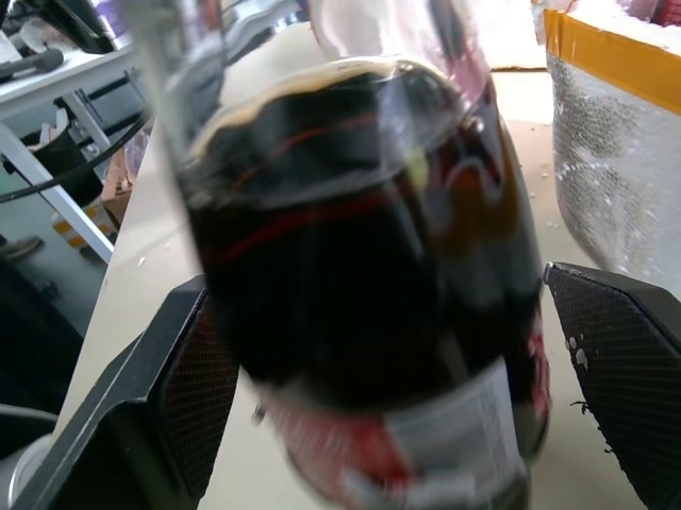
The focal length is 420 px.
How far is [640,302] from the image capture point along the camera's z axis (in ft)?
0.231

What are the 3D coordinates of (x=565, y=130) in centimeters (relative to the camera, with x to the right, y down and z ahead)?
(9.5, -5.1, 17.1)

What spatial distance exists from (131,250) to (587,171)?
0.853 feet

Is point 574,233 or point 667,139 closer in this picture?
point 667,139

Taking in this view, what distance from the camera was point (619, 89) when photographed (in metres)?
0.133

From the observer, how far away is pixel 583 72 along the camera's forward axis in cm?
14.8

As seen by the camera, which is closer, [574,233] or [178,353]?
[178,353]

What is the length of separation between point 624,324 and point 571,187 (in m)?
0.131

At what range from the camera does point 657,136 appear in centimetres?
12.3

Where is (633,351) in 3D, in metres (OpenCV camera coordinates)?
(0.050, 0.016, 0.069)

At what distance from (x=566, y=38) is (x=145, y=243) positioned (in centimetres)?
25.4

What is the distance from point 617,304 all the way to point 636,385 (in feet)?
0.045

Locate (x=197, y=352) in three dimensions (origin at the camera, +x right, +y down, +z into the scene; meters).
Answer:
(-0.023, 0.016, 0.069)

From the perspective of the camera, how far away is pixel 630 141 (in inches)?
5.33

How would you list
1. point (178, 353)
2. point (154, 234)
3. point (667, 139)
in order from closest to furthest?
point (178, 353) < point (667, 139) < point (154, 234)

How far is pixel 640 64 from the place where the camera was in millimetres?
123

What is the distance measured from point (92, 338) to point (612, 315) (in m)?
0.236

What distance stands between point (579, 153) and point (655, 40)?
53 millimetres

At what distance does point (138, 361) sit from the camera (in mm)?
63

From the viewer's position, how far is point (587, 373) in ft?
0.264

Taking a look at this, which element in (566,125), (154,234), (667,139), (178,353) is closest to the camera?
(178,353)

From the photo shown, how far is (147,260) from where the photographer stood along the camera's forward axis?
0.261 metres

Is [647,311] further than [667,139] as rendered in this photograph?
No
